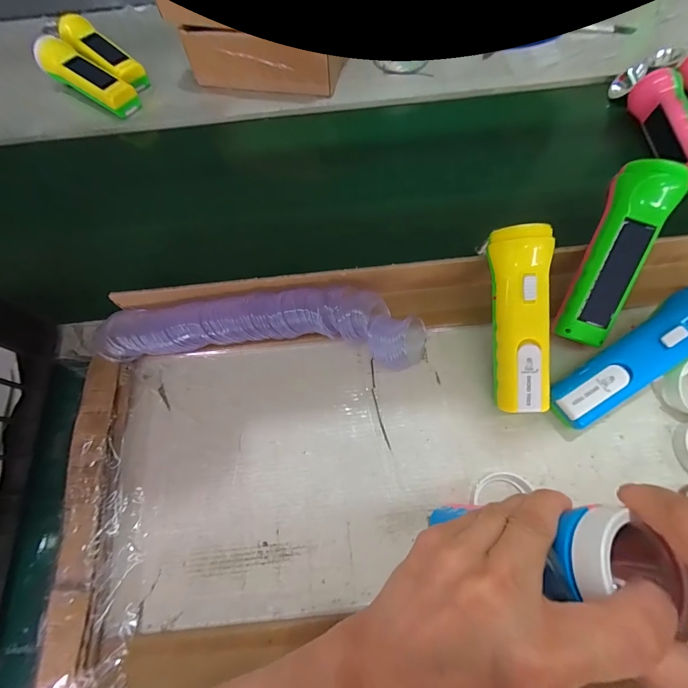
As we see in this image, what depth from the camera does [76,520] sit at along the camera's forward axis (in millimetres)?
291

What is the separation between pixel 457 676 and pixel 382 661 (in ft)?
0.114

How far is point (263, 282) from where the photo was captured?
1.111ft

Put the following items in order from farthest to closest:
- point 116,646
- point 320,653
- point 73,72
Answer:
point 73,72 → point 116,646 → point 320,653

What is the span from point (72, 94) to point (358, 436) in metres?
0.678

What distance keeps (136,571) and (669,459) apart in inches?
18.24

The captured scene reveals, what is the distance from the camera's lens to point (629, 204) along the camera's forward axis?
0.303m

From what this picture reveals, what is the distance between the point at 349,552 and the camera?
11.69 inches

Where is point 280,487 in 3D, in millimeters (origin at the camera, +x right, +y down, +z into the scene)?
(-55, 126, 314)

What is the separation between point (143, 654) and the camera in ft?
0.900

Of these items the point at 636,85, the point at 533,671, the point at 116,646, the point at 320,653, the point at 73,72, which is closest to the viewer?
the point at 533,671

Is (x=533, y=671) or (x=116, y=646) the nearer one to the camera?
(x=533, y=671)

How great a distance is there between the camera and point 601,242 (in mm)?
316

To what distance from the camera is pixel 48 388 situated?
352mm

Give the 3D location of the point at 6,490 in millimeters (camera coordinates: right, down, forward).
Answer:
(-293, 127, 309)

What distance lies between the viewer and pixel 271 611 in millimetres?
282

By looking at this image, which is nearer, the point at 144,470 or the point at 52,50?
the point at 144,470

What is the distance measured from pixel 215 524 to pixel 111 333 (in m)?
0.200

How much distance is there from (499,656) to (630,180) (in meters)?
0.361

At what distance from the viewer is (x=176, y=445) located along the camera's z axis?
0.331m

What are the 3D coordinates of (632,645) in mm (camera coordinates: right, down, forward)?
(99, 104, 123)

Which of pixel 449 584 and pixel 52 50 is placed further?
pixel 52 50

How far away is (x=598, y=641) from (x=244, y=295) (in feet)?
1.046
